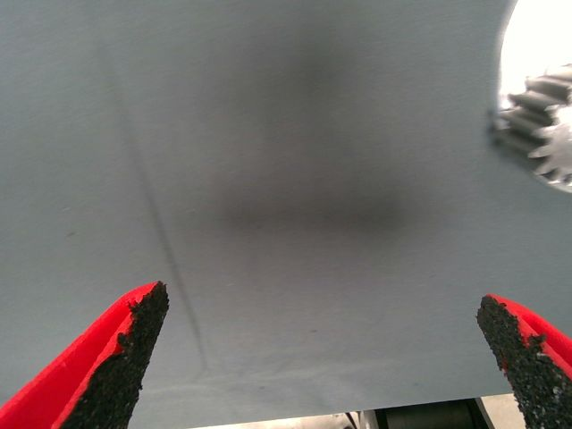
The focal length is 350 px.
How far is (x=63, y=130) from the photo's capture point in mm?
146

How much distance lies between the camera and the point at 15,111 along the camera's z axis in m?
0.14

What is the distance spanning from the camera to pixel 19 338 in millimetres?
203

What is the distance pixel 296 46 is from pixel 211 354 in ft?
0.59

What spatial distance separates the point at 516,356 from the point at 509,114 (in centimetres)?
11.0

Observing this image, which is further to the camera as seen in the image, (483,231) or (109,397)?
(483,231)

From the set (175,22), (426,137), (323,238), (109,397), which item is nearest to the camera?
(109,397)

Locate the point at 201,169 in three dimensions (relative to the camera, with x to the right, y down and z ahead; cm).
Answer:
(-4.1, -2.2, 15.8)

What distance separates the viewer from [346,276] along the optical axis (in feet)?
0.63

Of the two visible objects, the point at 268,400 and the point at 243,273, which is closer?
the point at 243,273

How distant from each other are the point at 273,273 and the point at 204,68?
0.348ft

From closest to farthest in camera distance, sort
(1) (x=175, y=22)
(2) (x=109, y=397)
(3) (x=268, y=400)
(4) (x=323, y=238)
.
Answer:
(2) (x=109, y=397) → (1) (x=175, y=22) → (4) (x=323, y=238) → (3) (x=268, y=400)

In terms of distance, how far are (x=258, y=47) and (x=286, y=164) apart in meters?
0.05

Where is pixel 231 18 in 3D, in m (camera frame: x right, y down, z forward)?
(-0.023, -0.075, 0.130)

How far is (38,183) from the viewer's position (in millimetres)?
157

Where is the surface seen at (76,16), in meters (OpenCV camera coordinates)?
(-0.080, -0.075, 0.127)

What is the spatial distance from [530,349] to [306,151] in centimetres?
11.0

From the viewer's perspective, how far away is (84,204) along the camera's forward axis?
0.16 meters

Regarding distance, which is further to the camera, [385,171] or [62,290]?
[62,290]

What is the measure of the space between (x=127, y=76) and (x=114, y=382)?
0.12 metres

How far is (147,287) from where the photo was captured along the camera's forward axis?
88mm

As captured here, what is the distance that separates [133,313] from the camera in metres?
0.08

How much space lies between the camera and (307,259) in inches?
7.31
